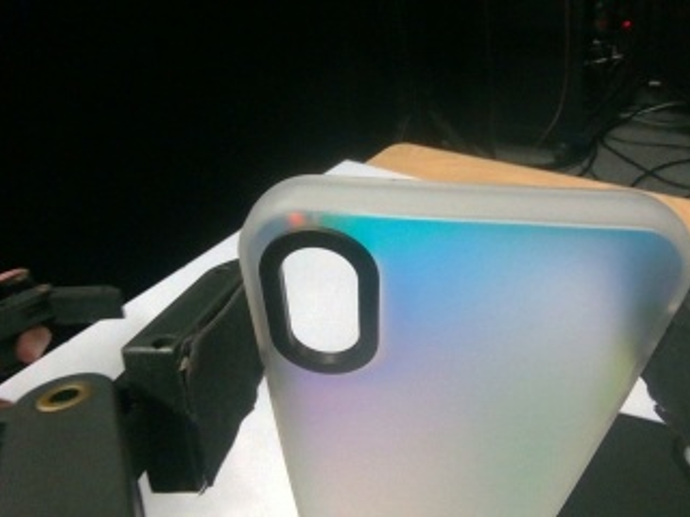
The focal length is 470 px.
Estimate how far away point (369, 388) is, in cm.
8.1
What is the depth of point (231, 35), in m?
1.094
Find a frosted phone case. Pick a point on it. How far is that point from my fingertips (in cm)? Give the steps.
Where the fingertips would meet: at (436, 284), depth ≈ 11.2 cm
Frosted phone case: at (443, 421), depth ≈ 8.6 cm
Ahead = object depth − fingertip depth = 8.6 − 11.2 = -2.6 cm
Right of the fingertips ≈ -0.1 cm
Down from the fingertips ≈ 2.3 cm
Straight-line distance = √(ahead² + right² + down²) = √((-2.6)² + (-0.1)² + 2.3²) = 3.5 cm
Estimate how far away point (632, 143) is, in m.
1.697
